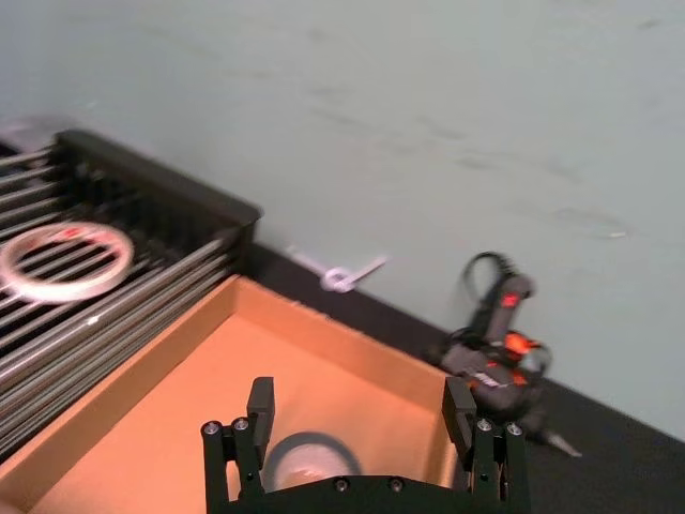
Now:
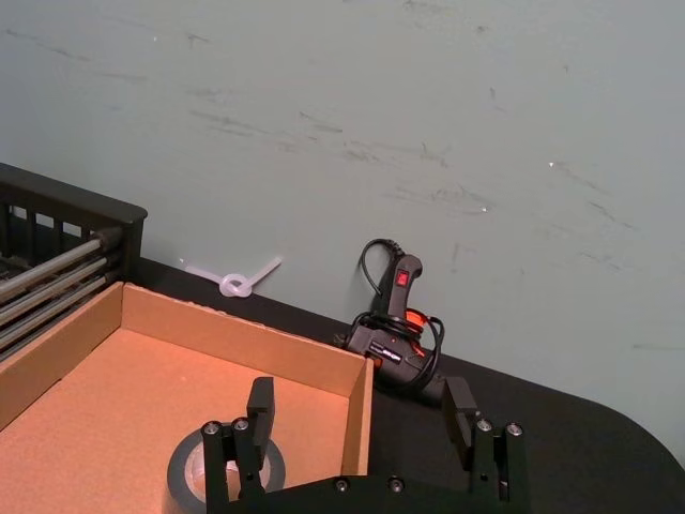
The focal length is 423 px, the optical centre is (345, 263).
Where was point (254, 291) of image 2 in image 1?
[355, 287]
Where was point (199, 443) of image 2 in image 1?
[289, 449]
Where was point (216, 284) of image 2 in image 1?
[320, 276]
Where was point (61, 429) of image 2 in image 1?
[180, 408]
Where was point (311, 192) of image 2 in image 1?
[422, 197]
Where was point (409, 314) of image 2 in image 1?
[511, 337]
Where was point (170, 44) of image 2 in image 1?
[295, 42]
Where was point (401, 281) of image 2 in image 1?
[506, 302]
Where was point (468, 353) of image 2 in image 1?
[575, 382]
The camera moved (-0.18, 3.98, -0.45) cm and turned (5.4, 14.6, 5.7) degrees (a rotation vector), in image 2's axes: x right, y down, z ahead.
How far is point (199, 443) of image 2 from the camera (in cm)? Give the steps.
Same point in image 1: (289, 449)
Lens distortion: small
With the camera's turn undone = (289, 449) rotated by (-5.4, -14.6, -5.7) degrees = (191, 524)
Parallax in y = 524 - 443 = 81 px
Pixels from centre = 524 - 263 = 261 px
Depth = (focal length * move down - pixels from centre * move ahead) / parallax = (423 * 3.98 - 261 * (-0.45)) / 81 = (1683.54 - (-117.45)) / 81 = 1800.99 / 81 = 22.2 cm
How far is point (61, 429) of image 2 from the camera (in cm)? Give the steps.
Same point in image 1: (180, 408)
Lens distortion: small
With the camera's turn undone = (180, 408) rotated by (-5.4, -14.6, -5.7) degrees = (49, 505)
Parallax in y = 505 - 429 = 76 px
Pixels from centre = 505 - 263 = 242 px
Depth = (focal length * move down - pixels from centre * move ahead) / parallax = (423 * 3.98 - 242 * (-0.45)) / 76 = (1683.54 - (-108.9)) / 76 = 1792.44 / 76 = 23.6 cm
